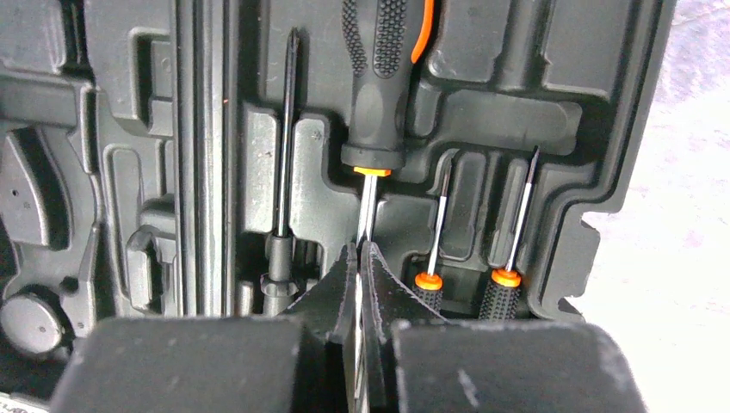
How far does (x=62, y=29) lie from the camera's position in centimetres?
13.3

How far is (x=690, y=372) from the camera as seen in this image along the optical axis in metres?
0.164

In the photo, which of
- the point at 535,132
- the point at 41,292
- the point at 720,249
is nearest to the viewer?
the point at 535,132

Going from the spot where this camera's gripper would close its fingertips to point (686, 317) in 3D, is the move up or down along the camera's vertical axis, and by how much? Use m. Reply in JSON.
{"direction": "down", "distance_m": 0.030}

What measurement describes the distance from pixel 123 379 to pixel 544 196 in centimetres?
12.4

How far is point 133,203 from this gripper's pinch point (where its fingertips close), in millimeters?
96

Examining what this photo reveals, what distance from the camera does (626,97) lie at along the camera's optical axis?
4.29 inches

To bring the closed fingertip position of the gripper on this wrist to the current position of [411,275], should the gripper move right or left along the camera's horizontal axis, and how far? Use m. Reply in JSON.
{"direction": "right", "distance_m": 0.020}

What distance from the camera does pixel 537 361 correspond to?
0.031 metres

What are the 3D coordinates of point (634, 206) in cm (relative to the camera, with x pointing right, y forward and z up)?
(10.9, 14.8, 0.1)

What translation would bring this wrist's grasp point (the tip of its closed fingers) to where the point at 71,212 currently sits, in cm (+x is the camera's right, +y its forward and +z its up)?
(-13.0, 1.5, 1.5)

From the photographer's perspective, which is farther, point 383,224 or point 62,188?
point 62,188

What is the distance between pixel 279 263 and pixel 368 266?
46 mm

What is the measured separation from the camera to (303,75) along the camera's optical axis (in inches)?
5.17

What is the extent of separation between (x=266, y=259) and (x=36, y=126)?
0.358ft

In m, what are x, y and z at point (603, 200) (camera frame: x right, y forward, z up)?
(0.075, 0.116, 0.002)

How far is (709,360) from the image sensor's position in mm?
161

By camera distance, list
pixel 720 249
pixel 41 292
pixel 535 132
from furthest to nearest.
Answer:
pixel 41 292 → pixel 720 249 → pixel 535 132

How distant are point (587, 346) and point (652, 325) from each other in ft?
0.563

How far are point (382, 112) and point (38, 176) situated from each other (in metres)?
0.151

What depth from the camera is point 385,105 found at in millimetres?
118

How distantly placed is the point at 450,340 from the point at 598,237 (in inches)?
4.44

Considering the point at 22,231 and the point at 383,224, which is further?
the point at 22,231

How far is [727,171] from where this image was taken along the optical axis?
0.457 feet

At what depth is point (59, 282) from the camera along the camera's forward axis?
0.175 metres

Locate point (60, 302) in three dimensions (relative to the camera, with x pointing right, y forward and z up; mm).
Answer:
(-145, 176, -45)

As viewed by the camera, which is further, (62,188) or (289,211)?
(62,188)
